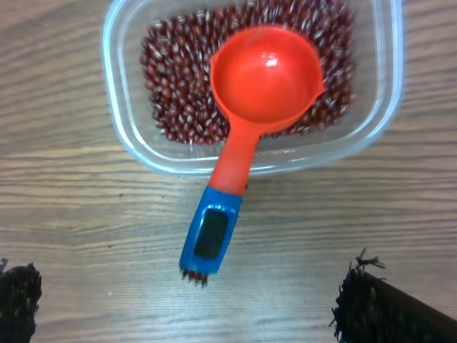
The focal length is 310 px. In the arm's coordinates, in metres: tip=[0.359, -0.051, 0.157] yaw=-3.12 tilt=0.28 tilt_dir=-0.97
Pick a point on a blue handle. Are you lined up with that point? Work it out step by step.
Blue handle: at (222, 203)
Where the gripper would land: (215, 207)
Gap right in the image ≈ 0.003 m
Gap up in the image ≈ 0.002 m
Image right, in the arm's axes = (cos(yaw), sin(yaw)) = (cos(-3.12), sin(-3.12)) = (-1.000, -0.022)
Image up, in the arm's axes = (-sin(yaw), cos(yaw)) = (0.022, -1.000)
Move = gap right × image right + gap up × image up = 0.003 × (-1.000, -0.022) + 0.002 × (0.022, -1.000) = (-0.003, -0.002) m
Goal = tip + move = (0.359, -0.051) + (-0.003, -0.002) = (0.356, -0.053) m
Distance to move = √((-0.003)² + (-0.002)²) = 0.004 m
Lined up (within 0.02 m)? 0.004 < 0.02, so yes
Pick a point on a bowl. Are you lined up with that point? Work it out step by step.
Bowl: at (294, 152)
Where the gripper would land: (215, 207)
Gap right in the image ≈ 0.043 m
Gap up in the image ≈ 0.028 m
Image right, in the arm's axes = (cos(yaw), sin(yaw)) = (cos(-3.12), sin(-3.12)) = (-1.000, -0.022)
Image up, in the arm's axes = (-sin(yaw), cos(yaw)) = (0.022, -1.000)
Move = gap right × image right + gap up × image up = 0.043 × (-1.000, -0.022) + 0.028 × (0.022, -1.000) = (-0.042, -0.029) m
Goal = tip + move = (0.359, -0.051) + (-0.042, -0.029) = (0.317, -0.080) m
Distance to move = √((-0.042)² + (-0.029)²) = 0.051 m
Lined up (within 0.02 m)? 0.051 ≥ 0.02, so no
